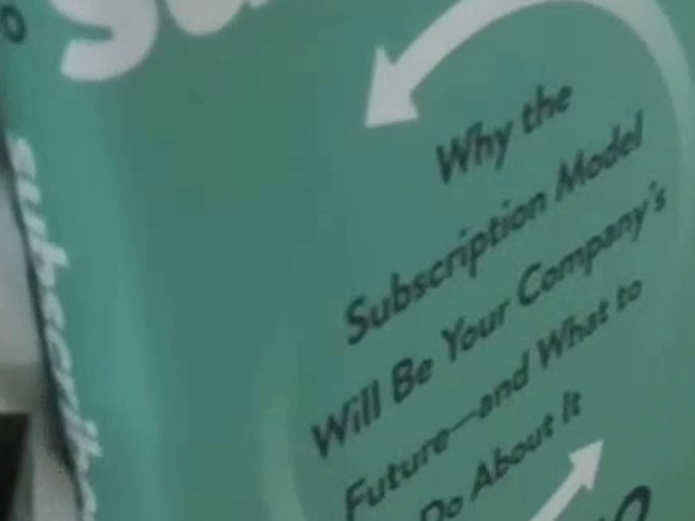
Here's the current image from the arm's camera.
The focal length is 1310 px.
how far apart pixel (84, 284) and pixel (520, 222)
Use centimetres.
8.5 cm

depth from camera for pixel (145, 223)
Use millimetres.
166 mm

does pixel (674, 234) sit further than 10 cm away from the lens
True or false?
True

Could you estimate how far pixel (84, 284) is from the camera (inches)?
6.7 in

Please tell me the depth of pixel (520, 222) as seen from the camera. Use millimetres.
226 mm

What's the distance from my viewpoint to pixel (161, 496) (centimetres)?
18.2 cm

